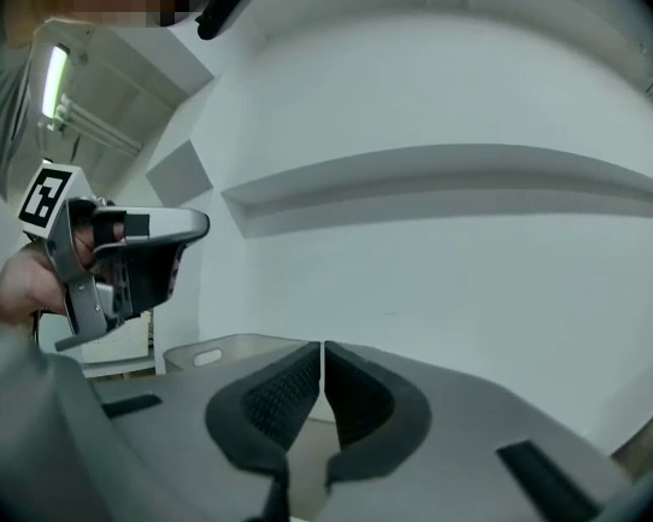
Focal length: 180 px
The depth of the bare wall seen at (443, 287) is 19 inches.
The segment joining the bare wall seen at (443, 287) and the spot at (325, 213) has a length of 18 inches.
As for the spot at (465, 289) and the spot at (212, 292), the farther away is the spot at (212, 292).
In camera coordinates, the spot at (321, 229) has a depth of 24 inches.
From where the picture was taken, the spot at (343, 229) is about 23 inches away.
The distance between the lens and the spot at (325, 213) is 25 inches.
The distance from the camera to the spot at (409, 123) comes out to 16 inches.
